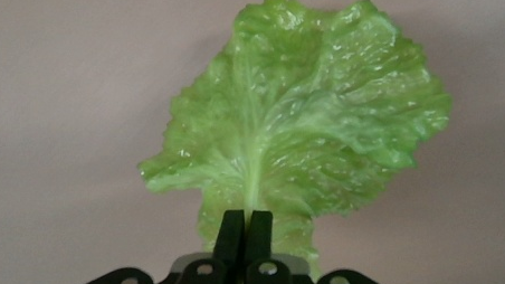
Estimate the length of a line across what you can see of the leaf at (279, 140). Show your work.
Actual span ~ 12.3 cm
Endpoints: (198, 230), (389, 20)
Span in pixels = sqrt((389 - 198)**2 + (230 - 20)**2) = 284 px
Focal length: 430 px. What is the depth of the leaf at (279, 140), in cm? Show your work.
Distance from the camera = focal length * actual span / span in pixels = 430 * 12.3 / 284 = 18.6 cm
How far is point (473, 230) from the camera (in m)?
0.280
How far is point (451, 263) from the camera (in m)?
0.282
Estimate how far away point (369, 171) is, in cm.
17.8
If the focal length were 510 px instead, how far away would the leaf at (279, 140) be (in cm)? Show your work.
Distance from the camera = focal length * actual span / span in pixels = 510 * 12.3 / 284 = 22.1 cm
